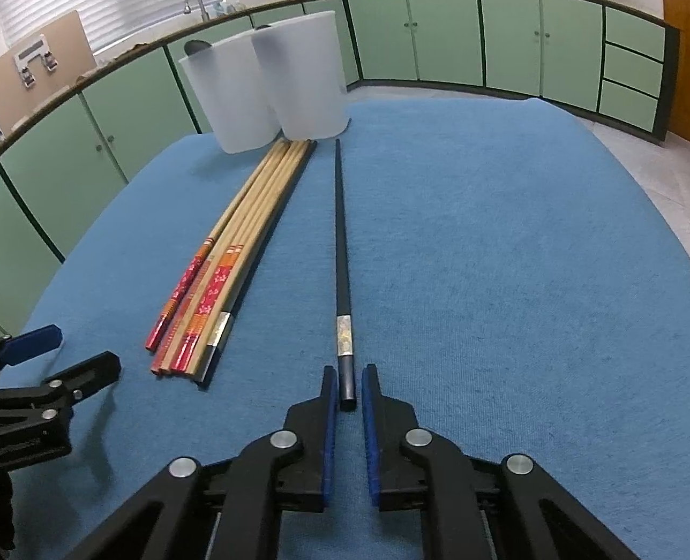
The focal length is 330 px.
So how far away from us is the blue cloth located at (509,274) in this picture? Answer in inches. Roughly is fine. 6 inches
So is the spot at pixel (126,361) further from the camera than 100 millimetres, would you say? yes
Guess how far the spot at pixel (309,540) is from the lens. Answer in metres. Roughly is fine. 0.09 metres
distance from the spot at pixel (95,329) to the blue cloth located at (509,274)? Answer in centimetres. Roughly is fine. 27 centimetres
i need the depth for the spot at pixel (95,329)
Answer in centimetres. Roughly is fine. 19 centimetres
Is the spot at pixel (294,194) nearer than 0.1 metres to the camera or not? no
